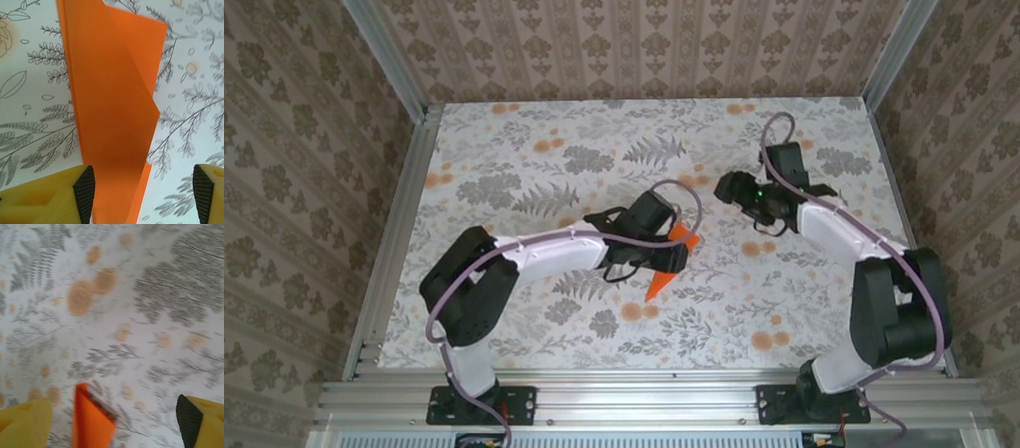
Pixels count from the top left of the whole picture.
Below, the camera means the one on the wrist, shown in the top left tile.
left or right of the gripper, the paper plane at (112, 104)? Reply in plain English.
That's left.
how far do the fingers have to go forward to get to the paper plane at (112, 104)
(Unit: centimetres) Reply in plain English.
About 3.6 centimeters, forward only.
